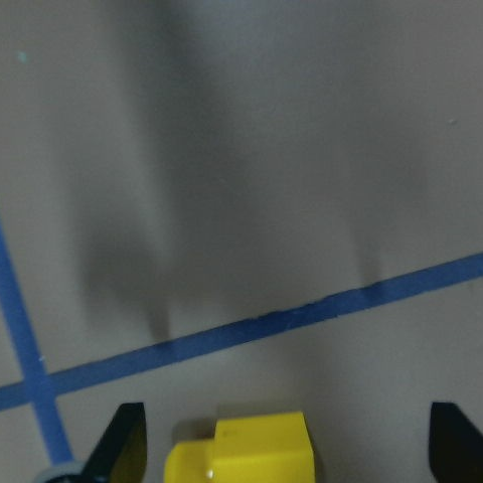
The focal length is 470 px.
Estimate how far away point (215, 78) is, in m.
0.169
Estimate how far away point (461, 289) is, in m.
0.182
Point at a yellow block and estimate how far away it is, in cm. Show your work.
Location: (259, 448)
Edges: (174, 447), (311, 447)
Span in the image = 311 − 174 = 137 px
Physical span ≈ 5.3 cm
Depth = focal length × physical span ÷ span in the image = 470 × 5.3 ÷ 137 = 18.2 cm
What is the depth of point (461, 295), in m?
0.183
